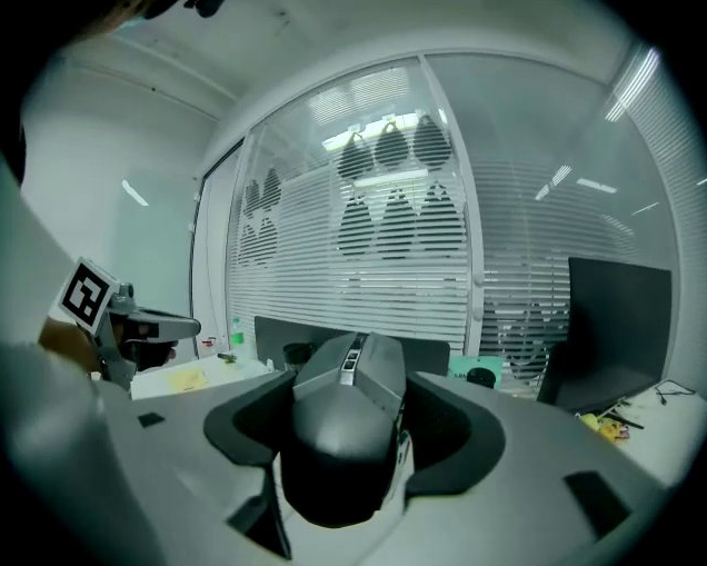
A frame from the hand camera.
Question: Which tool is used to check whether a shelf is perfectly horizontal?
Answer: A spirit level

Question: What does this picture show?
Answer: A fisheye view of an office-like room, with a computer mouse close to the camera between the jaws of a gripper.

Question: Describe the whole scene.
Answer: A wide-angle camera looks over a gripper and a computer mouse towards a glass partition with horizontal blinds. Dark monitors and white tables with small items stand below the glass. On the left, a hand holds another device with a square black-and-white marker on it.

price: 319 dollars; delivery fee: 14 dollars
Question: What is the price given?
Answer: 319 dollars

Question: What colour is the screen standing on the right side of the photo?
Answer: Black

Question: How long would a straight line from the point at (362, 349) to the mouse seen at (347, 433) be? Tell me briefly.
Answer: Best guess: 49 mm.

